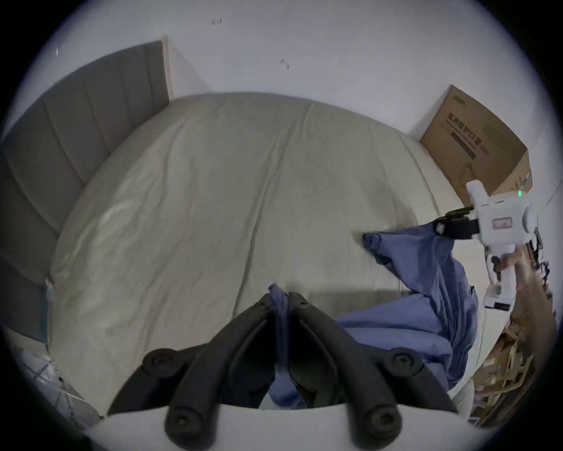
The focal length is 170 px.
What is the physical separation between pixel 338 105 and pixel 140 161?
0.86 meters

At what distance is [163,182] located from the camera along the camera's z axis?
0.27 m

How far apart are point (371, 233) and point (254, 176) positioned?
9.50 inches

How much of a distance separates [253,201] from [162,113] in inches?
25.50

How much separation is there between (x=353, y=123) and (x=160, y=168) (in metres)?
0.68

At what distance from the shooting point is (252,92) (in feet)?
2.06

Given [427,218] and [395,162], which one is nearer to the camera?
[427,218]

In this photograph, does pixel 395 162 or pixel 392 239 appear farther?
pixel 395 162

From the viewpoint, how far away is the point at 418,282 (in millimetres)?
224

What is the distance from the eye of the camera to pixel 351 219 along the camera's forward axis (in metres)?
0.29

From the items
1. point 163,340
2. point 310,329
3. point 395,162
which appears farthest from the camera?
point 395,162

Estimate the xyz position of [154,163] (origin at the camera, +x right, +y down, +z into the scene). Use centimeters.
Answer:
(-29.9, -14.6, 29.9)

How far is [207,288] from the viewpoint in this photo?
196 millimetres

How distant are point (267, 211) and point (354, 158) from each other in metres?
0.29

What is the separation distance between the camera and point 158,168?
293 millimetres

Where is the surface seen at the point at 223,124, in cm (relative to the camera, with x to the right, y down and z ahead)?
(-16.8, -29.5, 40.8)

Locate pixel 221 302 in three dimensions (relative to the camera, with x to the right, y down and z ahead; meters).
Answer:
(-0.077, 0.097, 0.190)

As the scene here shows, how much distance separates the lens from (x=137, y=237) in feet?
0.69

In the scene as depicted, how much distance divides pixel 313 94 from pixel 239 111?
42.2cm

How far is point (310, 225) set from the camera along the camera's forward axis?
0.876 feet

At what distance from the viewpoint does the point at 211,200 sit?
26.6cm

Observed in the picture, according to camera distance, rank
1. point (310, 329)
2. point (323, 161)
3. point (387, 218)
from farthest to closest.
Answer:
point (323, 161) → point (387, 218) → point (310, 329)

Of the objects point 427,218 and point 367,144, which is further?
point 367,144
